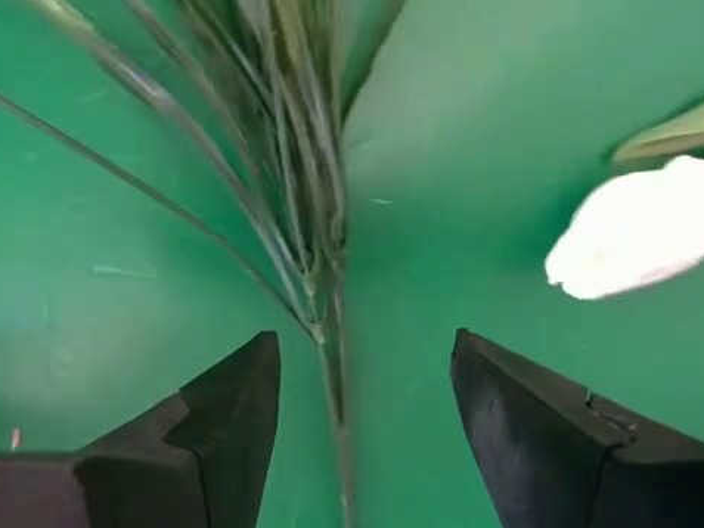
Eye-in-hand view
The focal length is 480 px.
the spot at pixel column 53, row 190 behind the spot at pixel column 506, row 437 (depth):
4 cm.
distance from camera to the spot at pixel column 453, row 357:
11 cm.
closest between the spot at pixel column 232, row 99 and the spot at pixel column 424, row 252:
The spot at pixel column 232, row 99.
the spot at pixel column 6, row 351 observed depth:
13 cm.
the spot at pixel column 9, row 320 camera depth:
13 cm.
